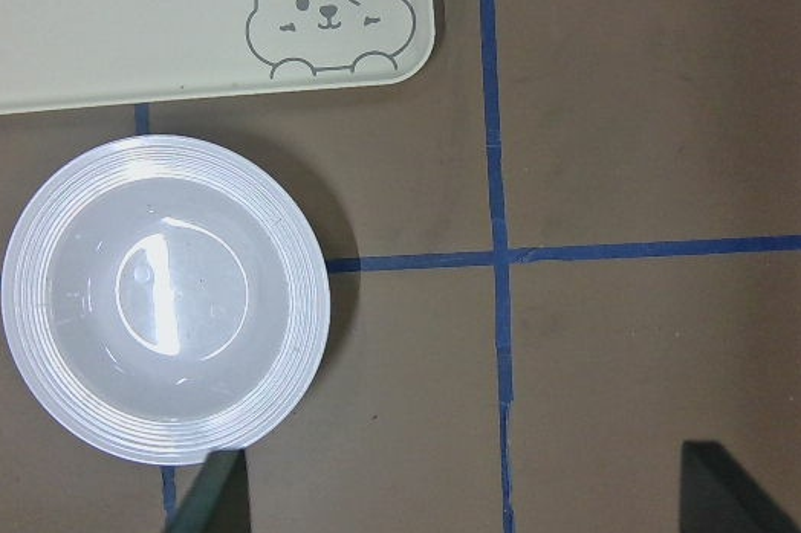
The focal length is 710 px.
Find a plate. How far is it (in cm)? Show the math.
Location: (167, 281)
Endpoints: (165, 136), (165, 463)
Size in the image = 463 - 136 = 327 px
True size ≈ 22.2 cm
Depth = focal length × true size / size in the image = 710 × 22.2 / 327 = 48.2 cm
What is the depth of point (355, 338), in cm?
50.4
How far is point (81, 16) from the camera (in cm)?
49.5
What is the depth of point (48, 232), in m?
0.480
